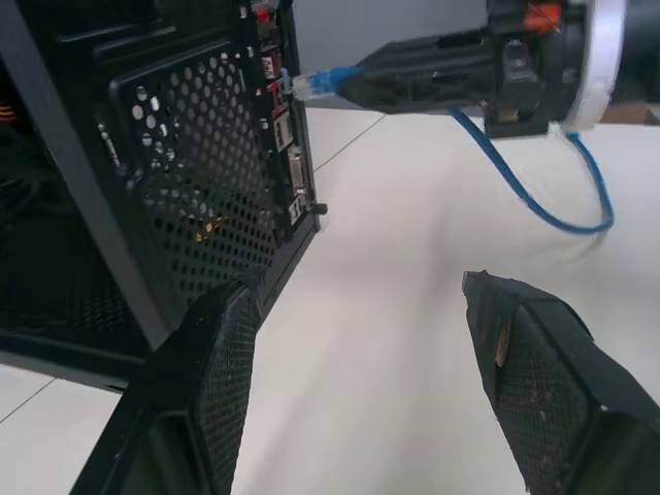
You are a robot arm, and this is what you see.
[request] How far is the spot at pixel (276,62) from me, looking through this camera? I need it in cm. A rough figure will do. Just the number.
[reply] 26
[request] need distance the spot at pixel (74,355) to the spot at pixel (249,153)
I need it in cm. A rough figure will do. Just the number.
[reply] 17
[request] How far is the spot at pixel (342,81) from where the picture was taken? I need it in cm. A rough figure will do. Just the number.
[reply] 20
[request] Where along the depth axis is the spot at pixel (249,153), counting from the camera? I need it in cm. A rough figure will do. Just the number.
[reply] 23
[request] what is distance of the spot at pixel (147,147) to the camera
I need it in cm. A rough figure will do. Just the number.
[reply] 16
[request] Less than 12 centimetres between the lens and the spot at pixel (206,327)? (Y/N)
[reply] Y
